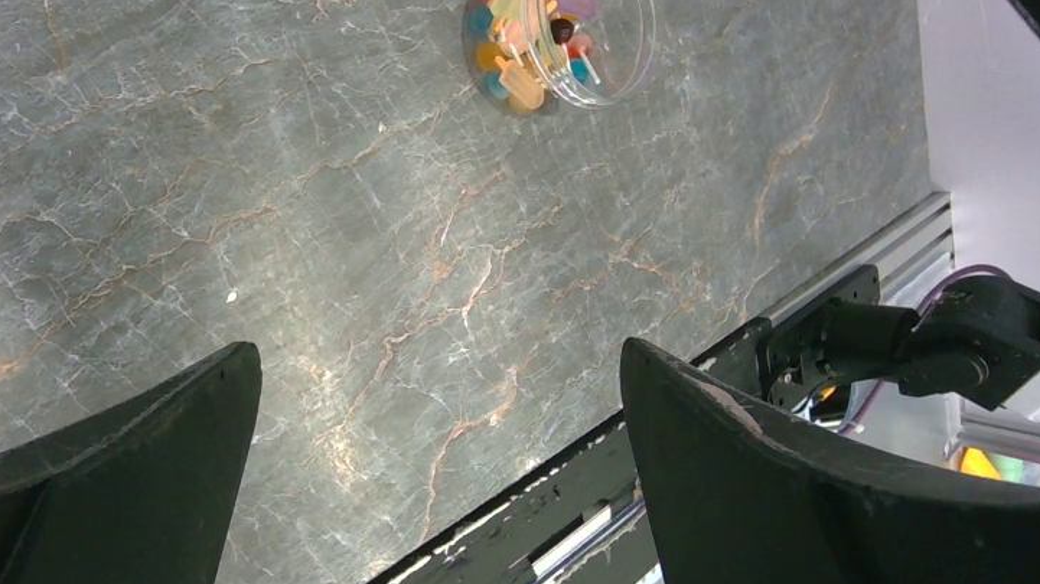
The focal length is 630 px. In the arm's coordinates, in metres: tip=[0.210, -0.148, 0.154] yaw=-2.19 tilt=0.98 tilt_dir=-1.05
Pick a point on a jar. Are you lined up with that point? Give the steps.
Jar: at (560, 13)
Going straight down, the gripper lands at: (261, 312)
Gap right in the picture ≈ 0.161 m
Gap up in the picture ≈ 0.157 m
Picture right, in the arm's axes = (cos(yaw), sin(yaw)) = (cos(-2.19), sin(-2.19)) = (-0.580, -0.814)
Picture up, in the arm's axes = (-sin(yaw), cos(yaw)) = (0.814, -0.580)
Move = gap right × picture right + gap up × picture up = 0.161 × (-0.580, -0.814) + 0.157 × (0.814, -0.580) = (0.034, -0.222) m
Goal = tip + move = (0.210, -0.148) + (0.034, -0.222) = (0.244, -0.370) m
Distance to move = √(0.034² + (-0.222)²) = 0.225 m
Lined up (within 0.02 m)? 0.225 ≥ 0.02, so no
